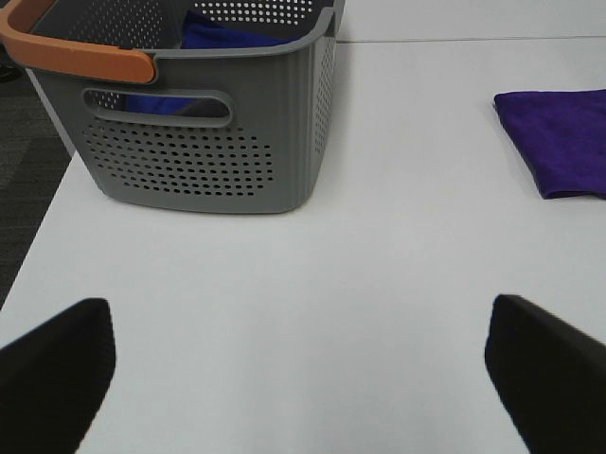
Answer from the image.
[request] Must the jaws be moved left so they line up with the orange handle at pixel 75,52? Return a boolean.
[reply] True
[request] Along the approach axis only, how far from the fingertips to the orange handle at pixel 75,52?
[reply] 24.0 centimetres
